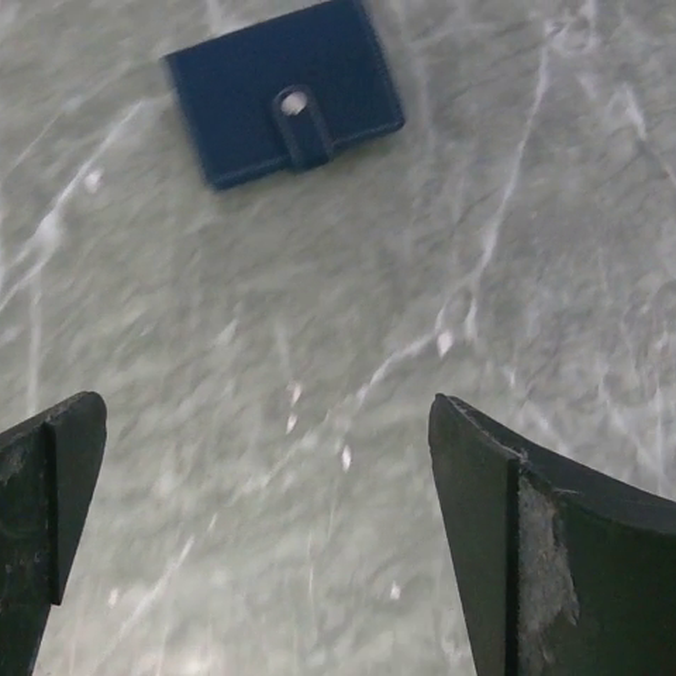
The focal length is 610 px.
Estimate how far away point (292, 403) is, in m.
0.300
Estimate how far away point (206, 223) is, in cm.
30.9
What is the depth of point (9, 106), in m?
0.312
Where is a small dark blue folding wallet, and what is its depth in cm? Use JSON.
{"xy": [288, 95], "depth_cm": 29.6}
